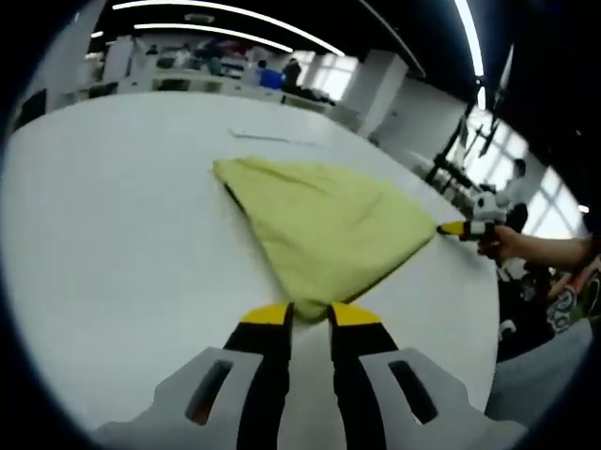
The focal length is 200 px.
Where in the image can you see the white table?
(113, 244)

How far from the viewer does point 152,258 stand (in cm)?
10.8

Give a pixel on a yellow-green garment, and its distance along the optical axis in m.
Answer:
(324, 220), 0.209 m

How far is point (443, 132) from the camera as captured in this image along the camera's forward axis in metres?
3.401

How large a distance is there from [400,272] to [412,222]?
5.55 inches

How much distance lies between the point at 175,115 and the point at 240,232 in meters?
0.394

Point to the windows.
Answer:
(547, 208)

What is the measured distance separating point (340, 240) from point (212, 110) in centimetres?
51.6

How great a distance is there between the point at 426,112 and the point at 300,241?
5.072 meters

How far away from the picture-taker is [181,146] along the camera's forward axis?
0.783 feet

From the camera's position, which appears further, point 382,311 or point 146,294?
point 382,311

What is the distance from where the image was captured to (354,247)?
0.629 feet

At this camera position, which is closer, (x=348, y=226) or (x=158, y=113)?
(x=348, y=226)

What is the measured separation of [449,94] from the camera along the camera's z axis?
3.047 m

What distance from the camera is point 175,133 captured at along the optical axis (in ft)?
0.870

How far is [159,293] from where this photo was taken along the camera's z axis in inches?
3.65

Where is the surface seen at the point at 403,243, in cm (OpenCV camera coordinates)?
(12.3, 3.0, 23.8)

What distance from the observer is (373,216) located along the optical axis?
0.264 meters

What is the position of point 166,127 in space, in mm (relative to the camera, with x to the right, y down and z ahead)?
(-268, -177, 276)

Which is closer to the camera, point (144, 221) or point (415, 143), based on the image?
point (144, 221)
